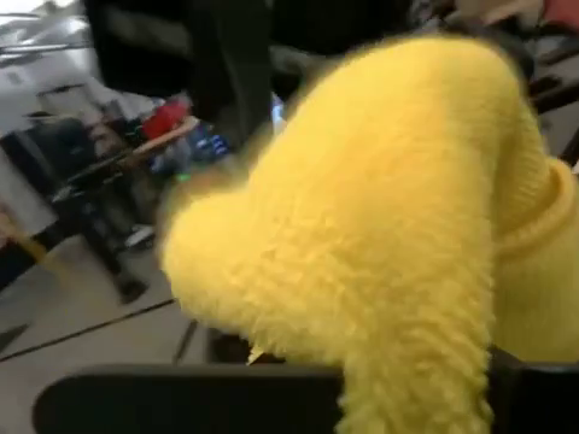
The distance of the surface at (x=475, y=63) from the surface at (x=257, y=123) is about seven centimetres.
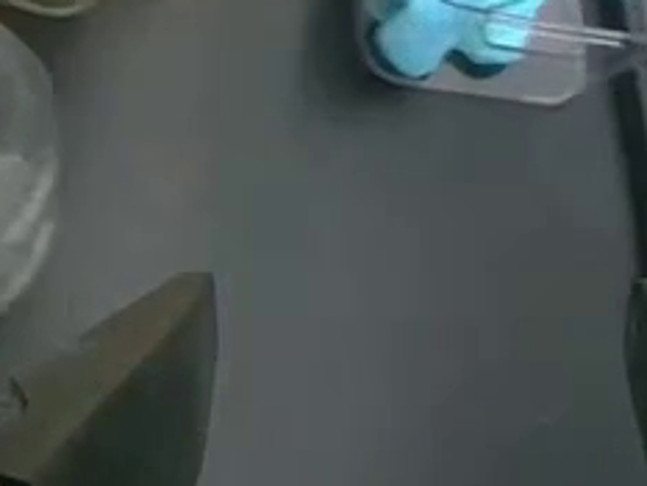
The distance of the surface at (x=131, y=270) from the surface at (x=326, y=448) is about thirteen centimetres.
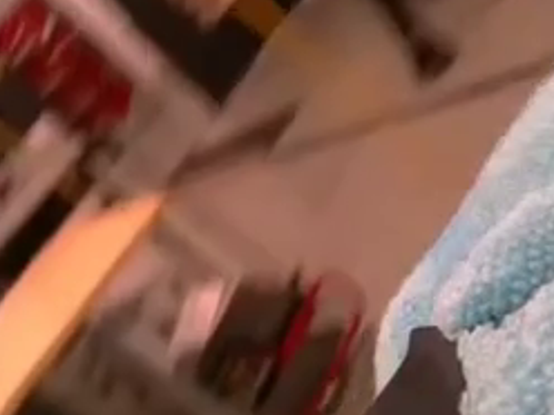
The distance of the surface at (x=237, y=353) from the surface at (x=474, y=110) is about one hundred thirty-eight centimetres.
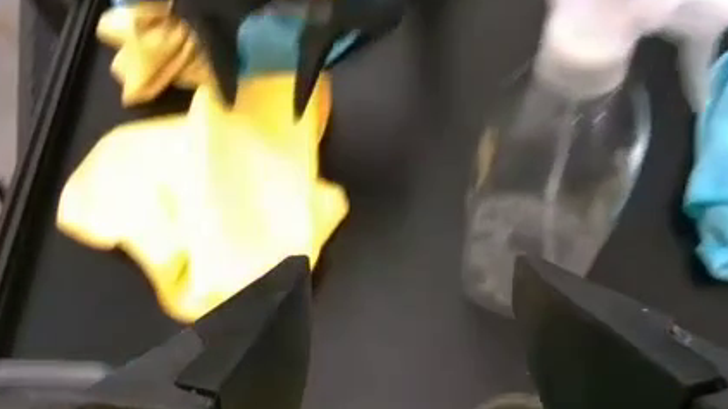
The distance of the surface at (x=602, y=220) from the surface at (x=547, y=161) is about five centimetres.
